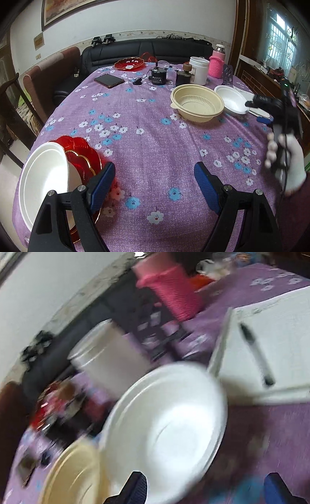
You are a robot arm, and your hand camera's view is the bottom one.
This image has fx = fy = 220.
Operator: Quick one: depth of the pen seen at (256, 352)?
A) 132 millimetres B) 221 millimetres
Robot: B)
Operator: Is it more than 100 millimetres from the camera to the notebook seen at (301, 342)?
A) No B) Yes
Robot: B)
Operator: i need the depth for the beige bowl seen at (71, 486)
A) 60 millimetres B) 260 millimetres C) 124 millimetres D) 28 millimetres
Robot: B)
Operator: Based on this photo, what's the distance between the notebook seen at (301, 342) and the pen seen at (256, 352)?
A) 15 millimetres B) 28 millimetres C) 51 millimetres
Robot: C)
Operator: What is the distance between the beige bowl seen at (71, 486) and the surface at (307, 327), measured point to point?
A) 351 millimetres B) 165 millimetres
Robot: A)
